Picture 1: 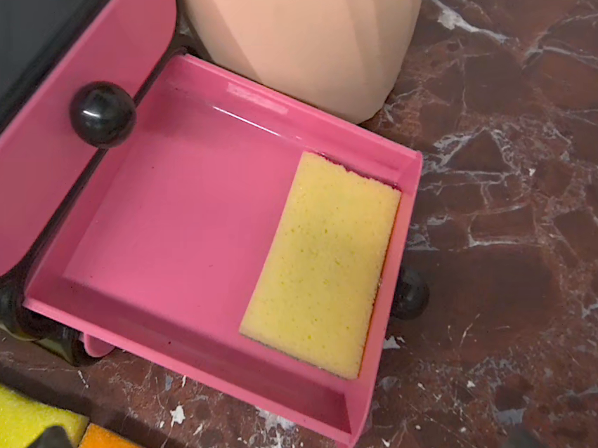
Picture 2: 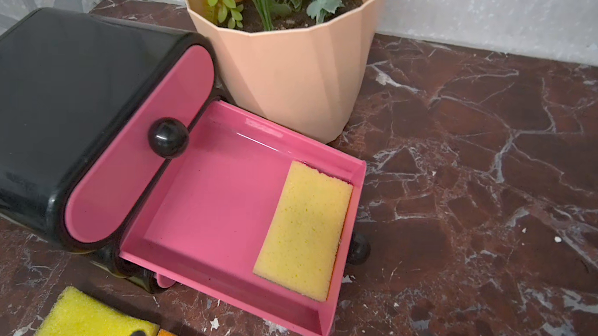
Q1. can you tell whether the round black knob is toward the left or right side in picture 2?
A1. left

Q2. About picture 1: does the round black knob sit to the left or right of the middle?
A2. left

